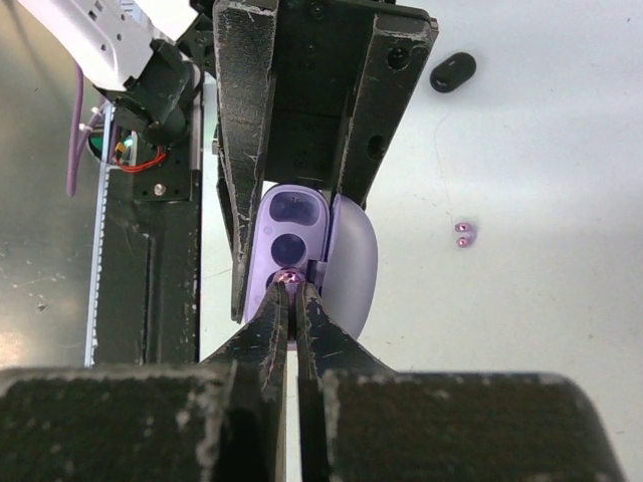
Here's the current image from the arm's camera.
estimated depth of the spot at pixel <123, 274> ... 50.8 cm
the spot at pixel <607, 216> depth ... 55.3 cm
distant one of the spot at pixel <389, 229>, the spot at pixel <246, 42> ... the spot at pixel <389, 229>
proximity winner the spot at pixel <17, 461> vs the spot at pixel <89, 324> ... the spot at pixel <17, 461>
